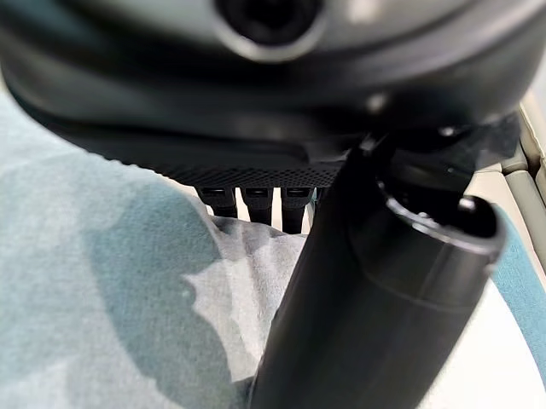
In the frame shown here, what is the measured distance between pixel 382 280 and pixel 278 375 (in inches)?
1.97

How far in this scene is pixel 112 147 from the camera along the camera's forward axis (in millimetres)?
65

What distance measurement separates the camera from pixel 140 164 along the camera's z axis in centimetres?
7.3

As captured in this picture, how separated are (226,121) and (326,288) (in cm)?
4.7

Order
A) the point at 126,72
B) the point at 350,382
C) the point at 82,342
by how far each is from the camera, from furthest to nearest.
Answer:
the point at 82,342 → the point at 350,382 → the point at 126,72

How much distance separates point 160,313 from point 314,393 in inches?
2.73

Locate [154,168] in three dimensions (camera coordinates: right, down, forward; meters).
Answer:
(-0.039, -0.014, 0.077)

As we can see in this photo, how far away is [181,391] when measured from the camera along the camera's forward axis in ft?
0.317

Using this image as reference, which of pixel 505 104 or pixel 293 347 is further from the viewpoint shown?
pixel 293 347

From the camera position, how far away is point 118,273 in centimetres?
11.2

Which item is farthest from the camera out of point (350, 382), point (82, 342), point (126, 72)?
point (82, 342)

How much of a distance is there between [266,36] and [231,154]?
2.7cm

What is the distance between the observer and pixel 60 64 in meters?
0.048

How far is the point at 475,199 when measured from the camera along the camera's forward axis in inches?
2.43

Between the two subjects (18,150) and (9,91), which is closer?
(9,91)

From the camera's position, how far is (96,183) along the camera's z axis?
0.423 feet

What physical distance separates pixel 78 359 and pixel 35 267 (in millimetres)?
42

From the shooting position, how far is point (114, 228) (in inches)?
4.78

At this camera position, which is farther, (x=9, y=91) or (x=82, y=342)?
(x=82, y=342)

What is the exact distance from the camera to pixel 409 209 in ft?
0.208

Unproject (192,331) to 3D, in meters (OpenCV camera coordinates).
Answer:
(-0.039, 0.049, 0.107)

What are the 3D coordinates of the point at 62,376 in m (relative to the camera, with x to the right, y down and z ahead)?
(-0.078, 0.057, 0.089)

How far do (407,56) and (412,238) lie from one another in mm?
34
